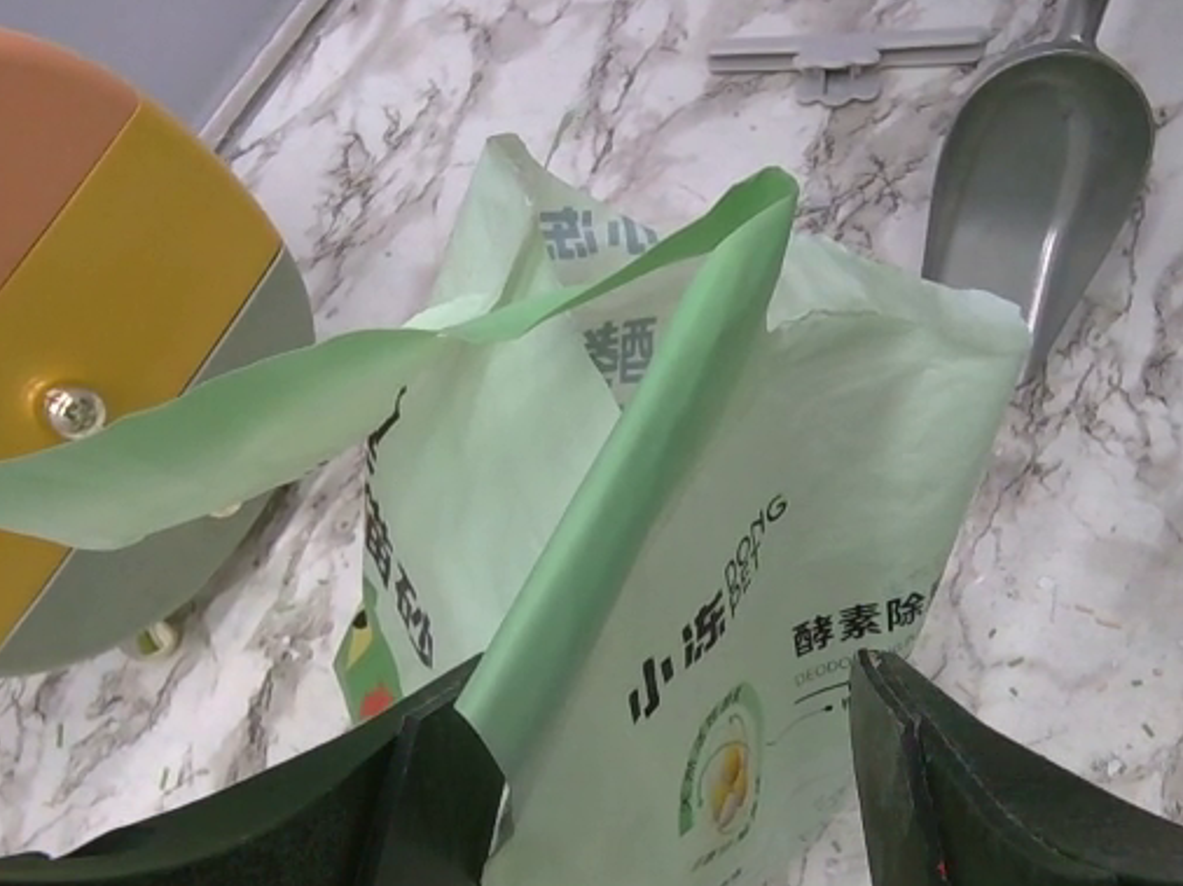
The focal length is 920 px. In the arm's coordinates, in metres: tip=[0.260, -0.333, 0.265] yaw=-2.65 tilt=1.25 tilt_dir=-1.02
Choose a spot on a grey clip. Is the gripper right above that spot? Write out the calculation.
Grey clip: at (838, 66)
Going straight down, the gripper lands at: (760, 761)
Offset right in the picture ≈ 0.032 m
Offset up in the picture ≈ 0.376 m
Picture right, in the arm's axes = (cos(yaw), sin(yaw)) = (cos(-2.65), sin(-2.65)) = (-0.882, -0.472)
Picture up, in the arm's axes = (-sin(yaw), cos(yaw)) = (0.472, -0.882)
Move = offset right · picture right + offset up · picture up = 0.032 · (-0.882, -0.472) + 0.376 · (0.472, -0.882) = (0.149, -0.347) m
Goal = tip + move = (0.260, -0.333) + (0.149, -0.347) = (0.409, -0.680) m
Length of the move = √(0.149² + (-0.347)²) = 0.378 m
Lined up (within 0.02 m)? 0.378 ≥ 0.02, so no
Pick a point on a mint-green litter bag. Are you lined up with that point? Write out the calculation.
Mint-green litter bag: at (676, 466)
Going straight down, the gripper lands at: (760, 761)
Offset right in the picture ≈ 0.003 m
Offset up in the picture ≈ 0.029 m
Picture right, in the arm's axes = (cos(yaw), sin(yaw)) = (cos(-2.65), sin(-2.65)) = (-0.882, -0.472)
Picture up, in the arm's axes = (-sin(yaw), cos(yaw)) = (0.472, -0.882)
Move = offset right · picture right + offset up · picture up = 0.003 · (-0.882, -0.472) + 0.029 · (0.472, -0.882) = (0.011, -0.027) m
Goal = tip + move = (0.260, -0.333) + (0.011, -0.027) = (0.271, -0.360) m
Length of the move = √(0.011² + (-0.027)²) = 0.029 m
Lined up (within 0.02 m)? 0.029 ≥ 0.02, so no
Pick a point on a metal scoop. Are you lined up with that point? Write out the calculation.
Metal scoop: at (1046, 155)
Going straight down, the gripper lands at: (760, 761)
Offset right in the picture ≈ 0.114 m
Offset up in the picture ≈ 0.252 m
Picture right, in the arm's axes = (cos(yaw), sin(yaw)) = (cos(-2.65), sin(-2.65)) = (-0.882, -0.472)
Picture up, in the arm's axes = (-sin(yaw), cos(yaw)) = (0.472, -0.882)
Move = offset right · picture right + offset up · picture up = 0.114 · (-0.882, -0.472) + 0.252 · (0.472, -0.882) = (0.018, -0.276) m
Goal = tip + move = (0.260, -0.333) + (0.018, -0.276) = (0.278, -0.609) m
Length of the move = √(0.018² + (-0.276)²) = 0.277 m
Lined up (within 0.02 m)? 0.277 ≥ 0.02, so no
